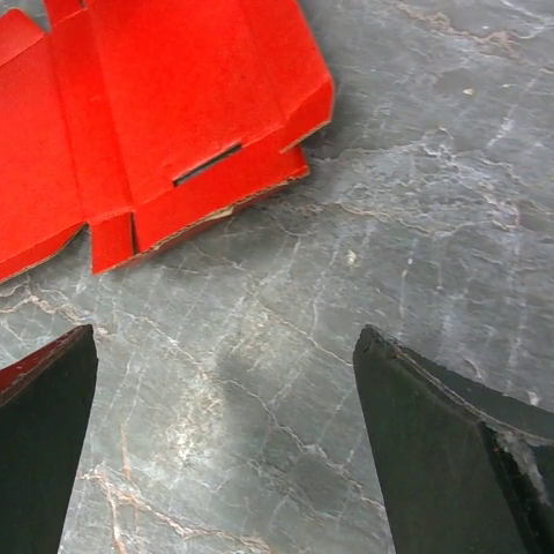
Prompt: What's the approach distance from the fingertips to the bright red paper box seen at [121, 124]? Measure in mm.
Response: Looks like 122 millimeters.

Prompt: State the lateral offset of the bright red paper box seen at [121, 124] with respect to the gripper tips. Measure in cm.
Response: 4.9 centimeters to the left, more or less.

